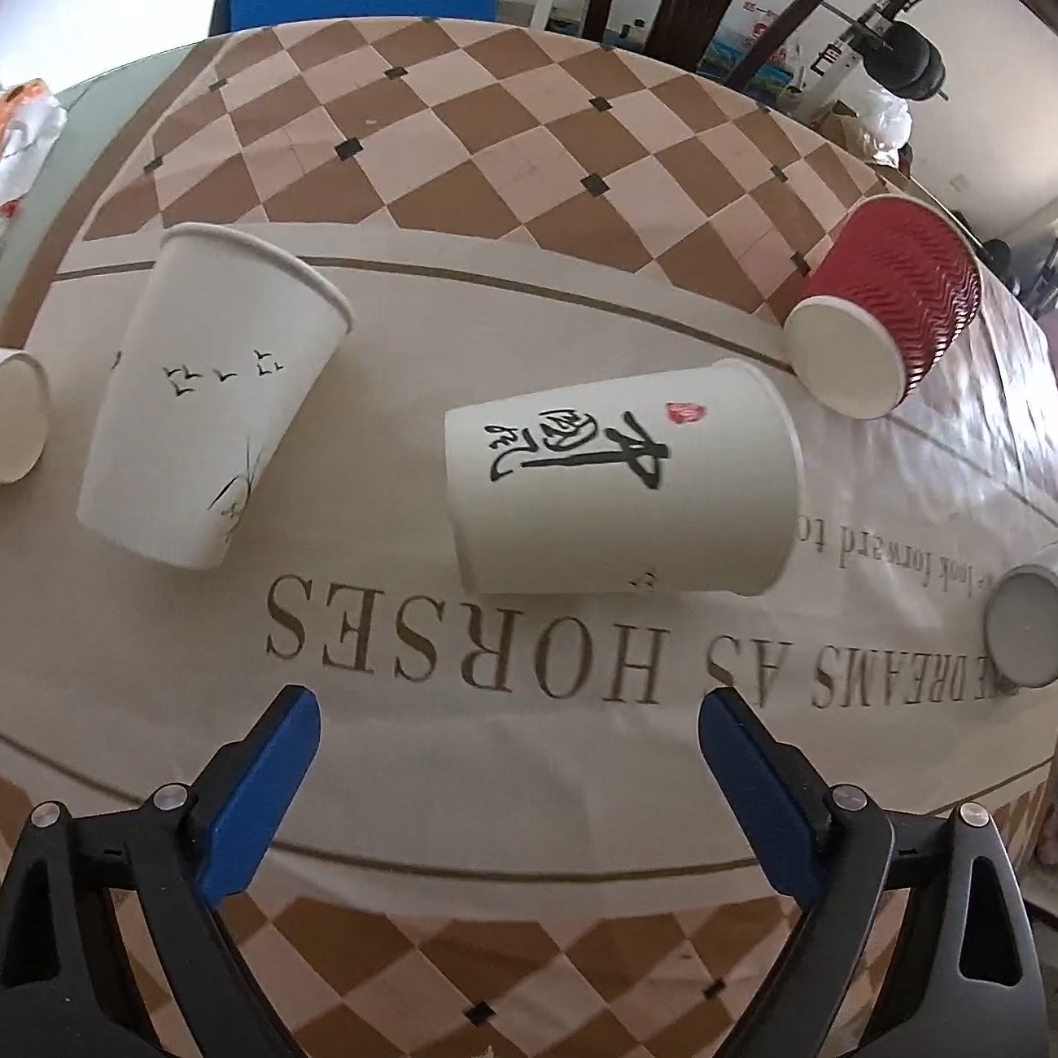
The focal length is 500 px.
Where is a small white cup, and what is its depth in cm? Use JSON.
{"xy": [649, 483], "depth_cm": 11.6}
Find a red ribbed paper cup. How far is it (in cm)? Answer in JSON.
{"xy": [894, 291], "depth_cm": 13.9}
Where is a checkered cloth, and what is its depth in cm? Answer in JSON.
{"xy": [577, 148], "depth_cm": 19.4}
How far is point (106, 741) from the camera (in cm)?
14.3
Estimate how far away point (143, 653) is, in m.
0.149
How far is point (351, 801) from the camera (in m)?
0.157
